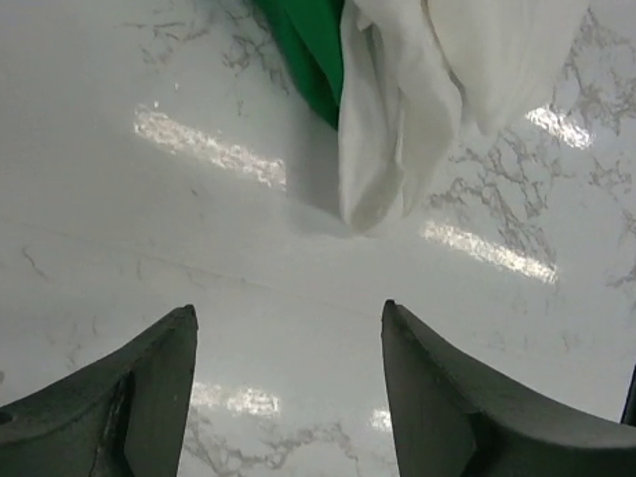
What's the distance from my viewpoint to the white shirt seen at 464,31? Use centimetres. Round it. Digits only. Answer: 20
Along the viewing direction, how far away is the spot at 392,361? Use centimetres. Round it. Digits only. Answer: 13
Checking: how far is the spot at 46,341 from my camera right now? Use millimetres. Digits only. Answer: 183
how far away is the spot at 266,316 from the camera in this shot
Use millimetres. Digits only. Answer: 226
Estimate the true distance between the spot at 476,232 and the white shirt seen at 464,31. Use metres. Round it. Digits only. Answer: 0.11
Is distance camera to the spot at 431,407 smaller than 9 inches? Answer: Yep
